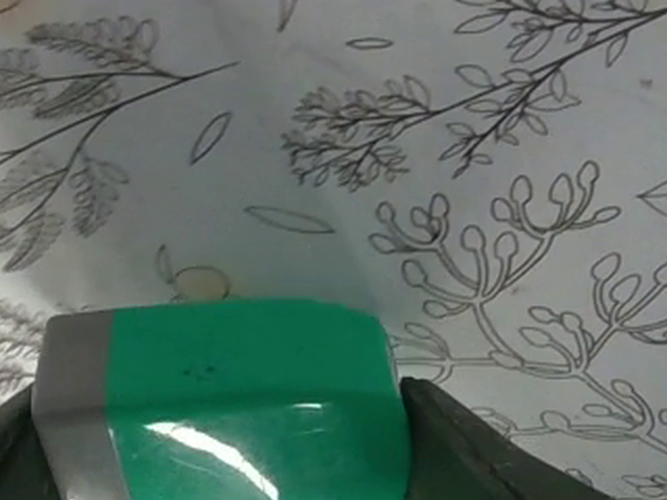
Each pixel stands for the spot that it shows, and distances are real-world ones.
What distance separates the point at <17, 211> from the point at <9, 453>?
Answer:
5.5 cm
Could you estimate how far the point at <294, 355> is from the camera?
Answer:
13.0 cm
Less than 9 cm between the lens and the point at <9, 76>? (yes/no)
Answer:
No
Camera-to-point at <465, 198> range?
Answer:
13.8 cm
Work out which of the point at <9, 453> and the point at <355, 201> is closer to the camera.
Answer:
The point at <9, 453>
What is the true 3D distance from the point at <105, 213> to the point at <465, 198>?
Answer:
5.8 cm
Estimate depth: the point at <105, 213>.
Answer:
14.6 cm
